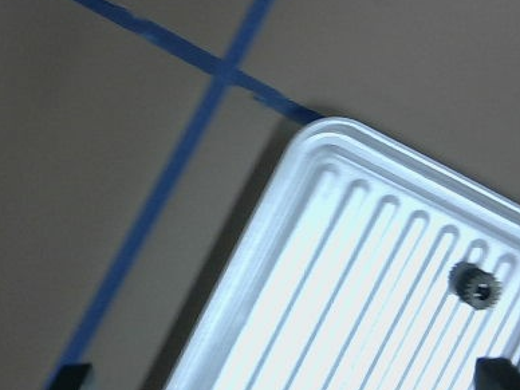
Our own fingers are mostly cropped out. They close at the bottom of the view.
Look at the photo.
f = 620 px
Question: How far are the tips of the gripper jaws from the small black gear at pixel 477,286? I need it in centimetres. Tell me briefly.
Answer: Estimated at 24 centimeters.

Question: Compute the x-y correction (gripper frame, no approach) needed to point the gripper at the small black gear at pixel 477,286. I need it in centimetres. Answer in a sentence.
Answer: Move 13 centimeters to the right and 4 centimeters down.

